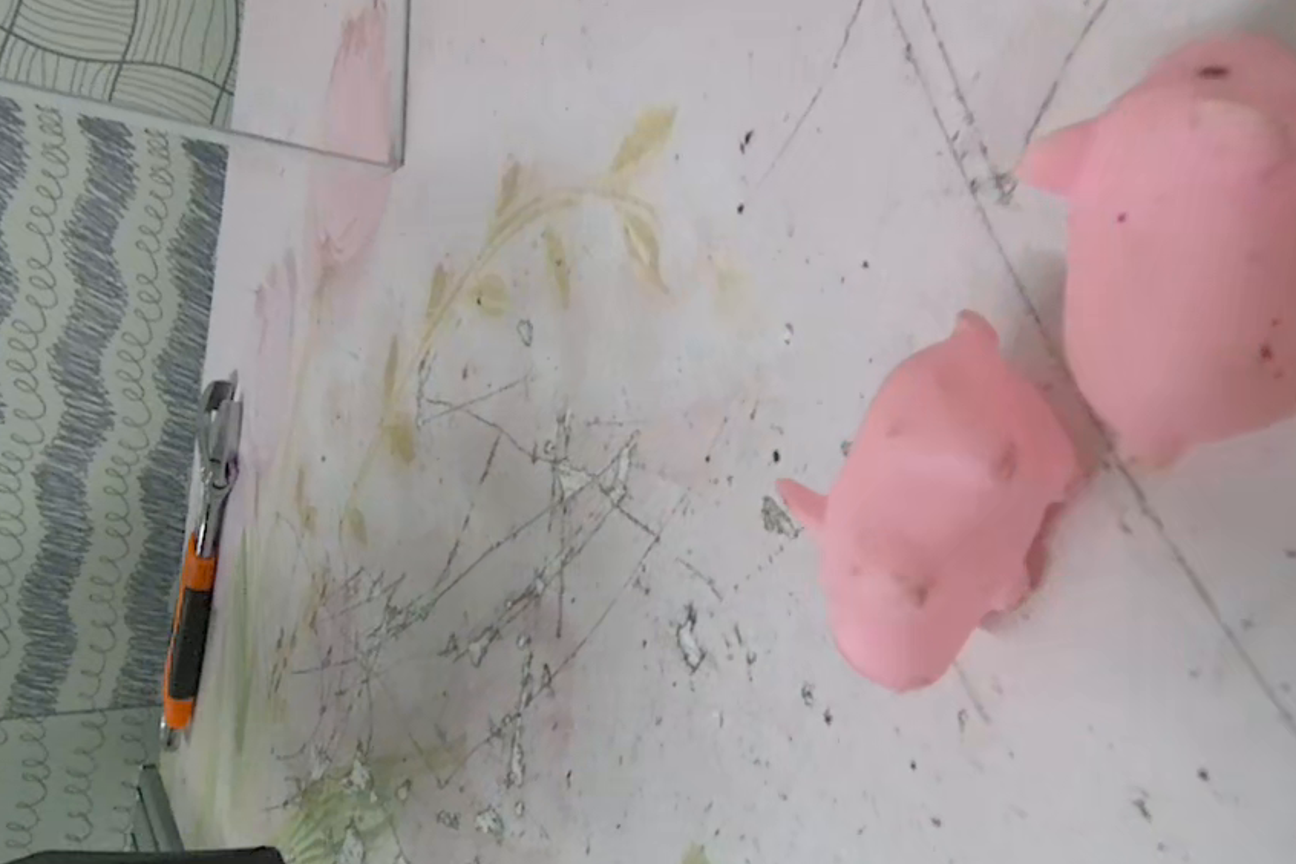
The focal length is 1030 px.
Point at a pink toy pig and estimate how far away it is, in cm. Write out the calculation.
Position in the image: (1203, 183)
Edge pixels: (1142, 81), (1269, 421)
Size in the image = √((1269 − 1142)² + (421 − 81)²) = 363 px
Actual size ≈ 3.9 cm
Depth = focal length × actual size / size in the image = 1030 × 3.9 / 363 = 11.1 cm
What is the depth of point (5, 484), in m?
0.618
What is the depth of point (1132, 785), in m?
0.141
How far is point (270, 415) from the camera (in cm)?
50.7
